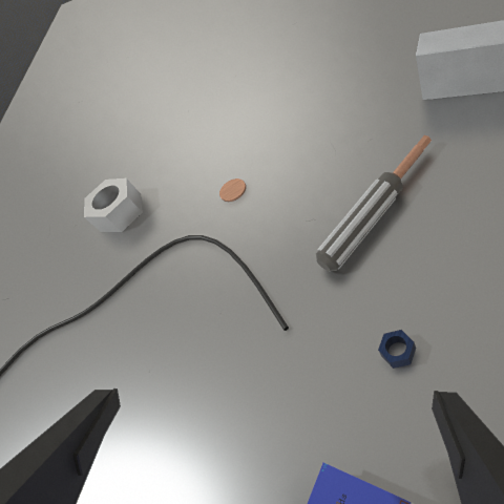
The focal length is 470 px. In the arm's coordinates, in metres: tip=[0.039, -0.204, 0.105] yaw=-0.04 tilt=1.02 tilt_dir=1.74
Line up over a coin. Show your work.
Coin: pixel (232, 190)
Where the gripper would land if it went straight down: (342, 453)
Offset right in the image ≈ -0.076 m
Offset up in the image ≈ 0.190 m
Image right, in the arm's axes = (cos(yaw), sin(yaw)) = (cos(-0.04), sin(-0.04)) = (0.999, -0.040)
Image up, in the arm's axes = (-sin(yaw), cos(yaw)) = (0.040, 0.999)
Move = offset right × image right + offset up × image up = -0.076 × (0.999, -0.040) + 0.190 × (0.040, 0.999) = (-0.068, 0.193) m
Target = tip + move = (0.039, -0.204) + (-0.068, 0.193) = (-0.029, -0.011) m
Length of the move = √((-0.068)² + 0.193²) = 0.205 m
Lined up before moving (within 0.02 m)? 0.205 ≥ 0.02, so no
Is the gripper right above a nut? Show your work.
Nut: pixel (395, 339)
Where the gripper would land if it went straight down: (342, 453)
Offset right in the image ≈ 0.032 m
Offset up in the image ≈ 0.052 m
Image right, in the arm's axes = (cos(yaw), sin(yaw)) = (cos(-0.04), sin(-0.04)) = (0.999, -0.040)
Image up, in the arm's axes = (-sin(yaw), cos(yaw)) = (0.040, 0.999)
Move = offset right × image right + offset up × image up = 0.032 × (0.999, -0.040) + 0.052 × (0.040, 0.999) = (0.034, 0.051) m
Target = tip + move = (0.039, -0.204) + (0.034, 0.051) = (0.073, -0.153) m
Length of the move = √(0.034² + 0.051²) = 0.061 m
Lined up (within 0.02 m)? 0.061 ≥ 0.02, so no
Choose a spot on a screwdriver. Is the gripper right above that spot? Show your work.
Screwdriver: pixel (365, 213)
Where the gripper would land if it went straight down: (342, 453)
Offset right in the image ≈ 0.025 m
Offset up in the image ≈ 0.130 m
Image right, in the arm's axes = (cos(yaw), sin(yaw)) = (cos(-0.04), sin(-0.04)) = (0.999, -0.040)
Image up, in the arm's axes = (-sin(yaw), cos(yaw)) = (0.040, 0.999)
Move = offset right × image right + offset up × image up = 0.025 × (0.999, -0.040) + 0.130 × (0.040, 0.999) = (0.030, 0.129) m
Target = tip + move = (0.039, -0.204) + (0.030, 0.129) = (0.069, -0.075) m
Length of the move = √(0.030² + 0.129²) = 0.132 m
Lined up (within 0.02 m)? 0.132 ≥ 0.02, so no
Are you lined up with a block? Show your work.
Block: pixel (474, 59)
Where the gripper would land if it went straight down: (342, 453)
Offset right in the image ≈ 0.107 m
Offset up in the image ≈ 0.228 m
Image right, in the arm's axes = (cos(yaw), sin(yaw)) = (cos(-0.04), sin(-0.04)) = (0.999, -0.040)
Image up, in the arm's axes = (-sin(yaw), cos(yaw)) = (0.040, 0.999)
Move = offset right × image right + offset up × image up = 0.107 × (0.999, -0.040) + 0.228 × (0.040, 0.999) = (0.116, 0.223) m
Target = tip + move = (0.039, -0.204) + (0.116, 0.223) = (0.155, 0.019) m
Length of the move = √(0.116² + 0.223²) = 0.251 m
Lined up (within 0.02 m)? 0.251 ≥ 0.02, so no
